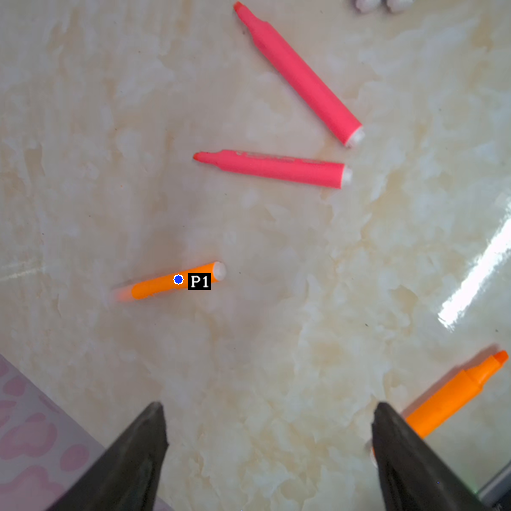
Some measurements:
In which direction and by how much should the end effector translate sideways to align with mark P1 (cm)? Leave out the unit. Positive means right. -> -7.4
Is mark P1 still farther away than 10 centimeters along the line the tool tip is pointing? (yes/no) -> yes
